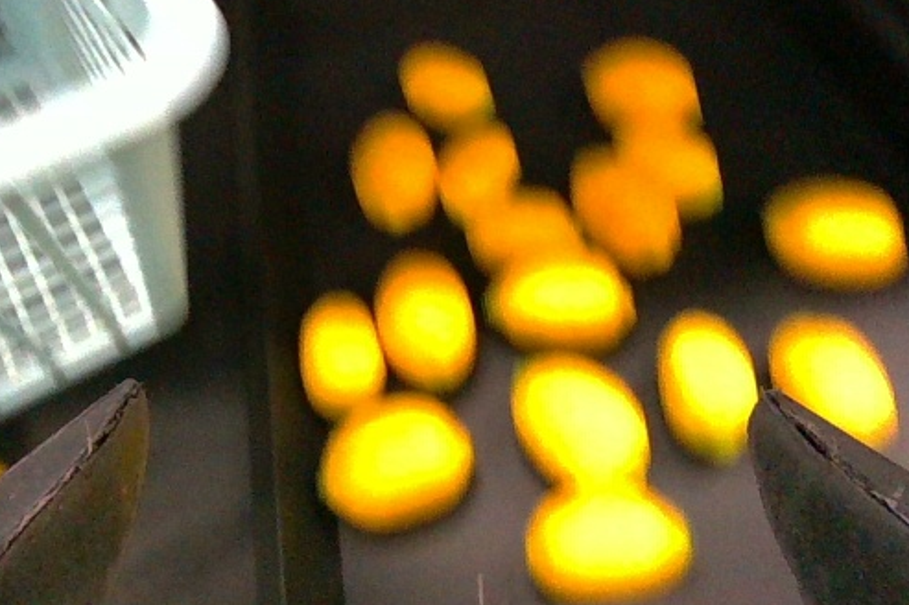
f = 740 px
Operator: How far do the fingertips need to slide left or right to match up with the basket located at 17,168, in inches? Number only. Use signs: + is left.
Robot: 3.8
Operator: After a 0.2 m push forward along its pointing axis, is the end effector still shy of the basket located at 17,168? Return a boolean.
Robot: False
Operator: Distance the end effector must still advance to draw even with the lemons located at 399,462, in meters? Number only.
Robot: 0.229
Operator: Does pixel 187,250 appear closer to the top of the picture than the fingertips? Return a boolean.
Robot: True
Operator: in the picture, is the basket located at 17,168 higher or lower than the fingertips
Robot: Higher
